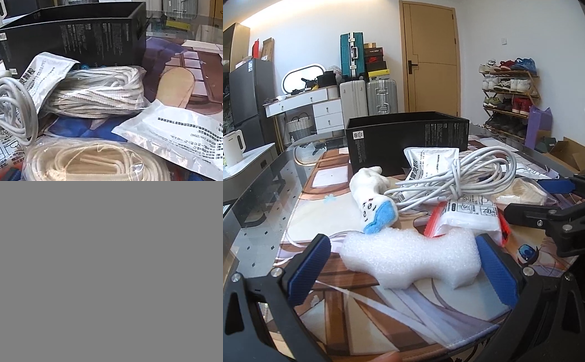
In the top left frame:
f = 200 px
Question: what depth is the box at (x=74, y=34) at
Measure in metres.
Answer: approx. 0.194 m

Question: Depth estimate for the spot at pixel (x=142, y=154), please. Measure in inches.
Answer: approx. 4.3 in

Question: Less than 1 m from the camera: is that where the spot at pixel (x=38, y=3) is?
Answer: no

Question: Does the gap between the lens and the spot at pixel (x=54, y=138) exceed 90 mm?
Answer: yes

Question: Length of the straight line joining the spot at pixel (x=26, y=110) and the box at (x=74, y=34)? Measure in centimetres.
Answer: approx. 12.0 cm

